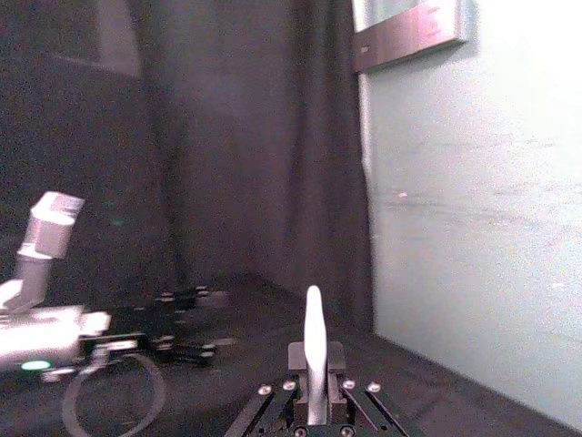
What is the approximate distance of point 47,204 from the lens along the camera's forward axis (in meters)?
0.286

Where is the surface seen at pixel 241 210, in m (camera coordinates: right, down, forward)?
(-0.119, -0.021, 0.871)

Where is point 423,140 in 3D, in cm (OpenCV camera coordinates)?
(28.6, -17.0, 77.0)

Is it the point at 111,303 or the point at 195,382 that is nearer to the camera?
the point at 195,382

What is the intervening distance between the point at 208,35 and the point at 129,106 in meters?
0.225

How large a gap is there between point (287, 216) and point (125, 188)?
1.233ft

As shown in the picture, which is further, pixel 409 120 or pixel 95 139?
pixel 409 120

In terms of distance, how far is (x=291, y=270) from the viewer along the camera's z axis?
92.8cm

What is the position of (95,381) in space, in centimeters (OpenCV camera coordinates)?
(-26.5, 22.0, 48.1)

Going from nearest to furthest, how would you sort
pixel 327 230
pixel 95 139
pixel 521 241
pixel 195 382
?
pixel 195 382, pixel 521 241, pixel 95 139, pixel 327 230

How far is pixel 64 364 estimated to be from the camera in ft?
1.145

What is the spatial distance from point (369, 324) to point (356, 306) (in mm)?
68

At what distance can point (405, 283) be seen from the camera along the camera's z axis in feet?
2.858

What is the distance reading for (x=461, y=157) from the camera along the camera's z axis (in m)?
0.708

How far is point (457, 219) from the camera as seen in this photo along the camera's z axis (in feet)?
2.409

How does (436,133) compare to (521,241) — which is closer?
(521,241)

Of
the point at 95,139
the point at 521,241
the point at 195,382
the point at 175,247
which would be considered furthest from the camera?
the point at 175,247

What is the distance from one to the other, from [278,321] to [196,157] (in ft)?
1.350

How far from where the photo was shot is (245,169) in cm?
85.2

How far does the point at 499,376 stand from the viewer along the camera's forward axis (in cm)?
71.4

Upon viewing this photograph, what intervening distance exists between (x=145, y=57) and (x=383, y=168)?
57.9 cm

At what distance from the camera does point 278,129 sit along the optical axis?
2.803 ft
